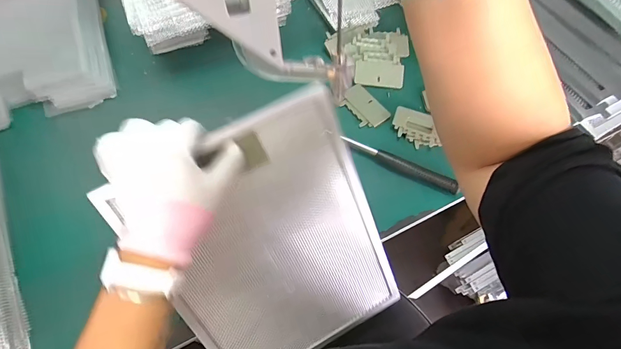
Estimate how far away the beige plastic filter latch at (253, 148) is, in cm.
38.0
